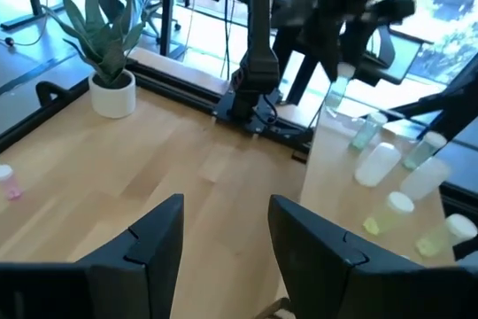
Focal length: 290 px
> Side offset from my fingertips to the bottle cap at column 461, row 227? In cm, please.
27.4 centimetres right.
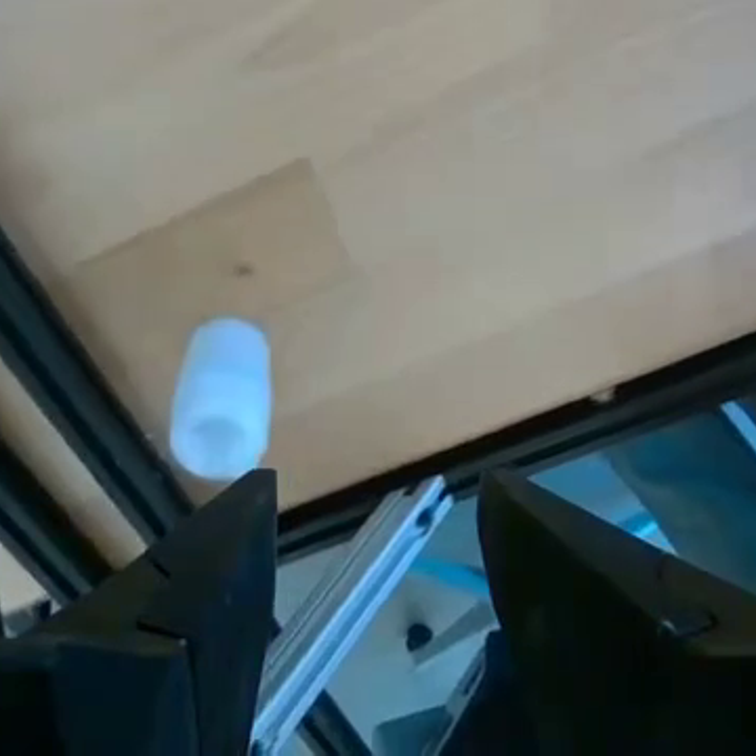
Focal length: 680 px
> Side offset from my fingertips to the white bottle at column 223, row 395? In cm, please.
3.9 centimetres left.
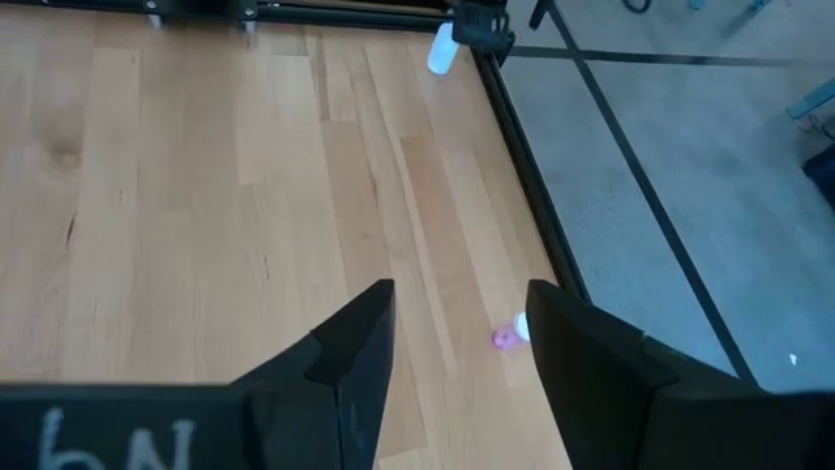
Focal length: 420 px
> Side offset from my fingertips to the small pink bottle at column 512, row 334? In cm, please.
8.7 centimetres right.
